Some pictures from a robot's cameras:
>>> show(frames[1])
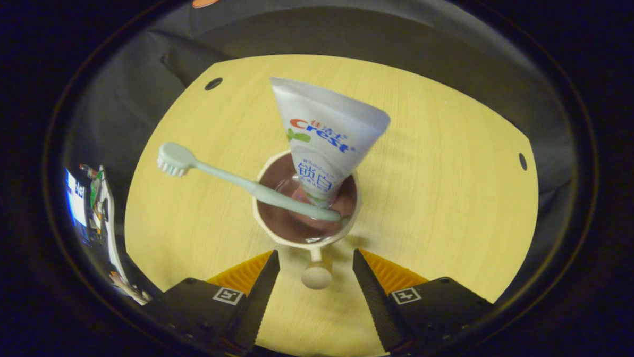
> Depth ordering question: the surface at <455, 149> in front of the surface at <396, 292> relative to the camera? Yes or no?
No.
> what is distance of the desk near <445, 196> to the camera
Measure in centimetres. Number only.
20.7
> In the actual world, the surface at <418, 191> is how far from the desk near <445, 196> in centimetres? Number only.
4.9
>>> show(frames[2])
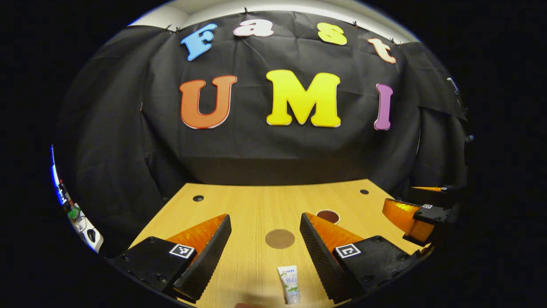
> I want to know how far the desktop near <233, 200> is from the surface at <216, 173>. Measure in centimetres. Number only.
18.1
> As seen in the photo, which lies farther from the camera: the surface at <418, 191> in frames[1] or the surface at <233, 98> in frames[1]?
surface at <233, 98> in frames[1]
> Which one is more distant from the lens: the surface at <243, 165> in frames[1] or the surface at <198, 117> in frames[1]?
surface at <198, 117> in frames[1]
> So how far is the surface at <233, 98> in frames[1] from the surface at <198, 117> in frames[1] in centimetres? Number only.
9.1
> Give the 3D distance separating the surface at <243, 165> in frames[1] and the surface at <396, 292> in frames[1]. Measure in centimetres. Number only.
25.1
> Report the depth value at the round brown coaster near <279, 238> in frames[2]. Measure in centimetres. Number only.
32.5
